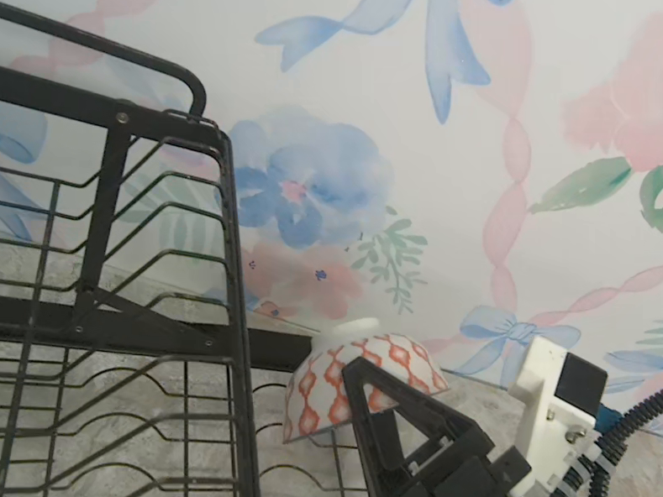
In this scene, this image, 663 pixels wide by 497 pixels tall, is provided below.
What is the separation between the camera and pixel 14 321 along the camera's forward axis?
409 millimetres

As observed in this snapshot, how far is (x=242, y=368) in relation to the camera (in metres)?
0.232

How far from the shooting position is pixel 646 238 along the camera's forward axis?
20.93 inches

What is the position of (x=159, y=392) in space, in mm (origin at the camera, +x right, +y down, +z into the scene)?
(-133, 106, 449)

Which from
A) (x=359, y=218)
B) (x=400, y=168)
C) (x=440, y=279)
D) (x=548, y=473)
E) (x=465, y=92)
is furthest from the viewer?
(x=440, y=279)

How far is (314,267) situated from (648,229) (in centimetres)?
32.4

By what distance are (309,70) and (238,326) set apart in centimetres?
24.0

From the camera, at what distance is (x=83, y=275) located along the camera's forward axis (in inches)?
14.98

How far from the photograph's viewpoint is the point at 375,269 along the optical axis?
1.840 ft

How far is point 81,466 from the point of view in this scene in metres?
0.393

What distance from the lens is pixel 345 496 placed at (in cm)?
46.3

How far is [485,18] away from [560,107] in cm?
9.8

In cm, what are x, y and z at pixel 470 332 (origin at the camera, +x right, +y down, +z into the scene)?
(15.8, 8.9, 62.3)

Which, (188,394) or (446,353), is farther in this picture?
(446,353)

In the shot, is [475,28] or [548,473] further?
[475,28]

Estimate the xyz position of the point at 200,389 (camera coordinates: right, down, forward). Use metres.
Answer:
(-0.105, 0.108, 0.466)

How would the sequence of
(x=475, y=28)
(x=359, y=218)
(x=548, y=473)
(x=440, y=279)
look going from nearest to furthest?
(x=548, y=473) → (x=475, y=28) → (x=359, y=218) → (x=440, y=279)

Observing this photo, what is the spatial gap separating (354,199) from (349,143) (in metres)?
0.055

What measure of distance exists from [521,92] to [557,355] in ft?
0.684

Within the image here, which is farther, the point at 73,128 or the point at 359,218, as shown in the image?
the point at 359,218

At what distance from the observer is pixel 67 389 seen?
0.421 m

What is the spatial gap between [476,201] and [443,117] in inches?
3.60

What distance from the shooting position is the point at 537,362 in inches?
12.50
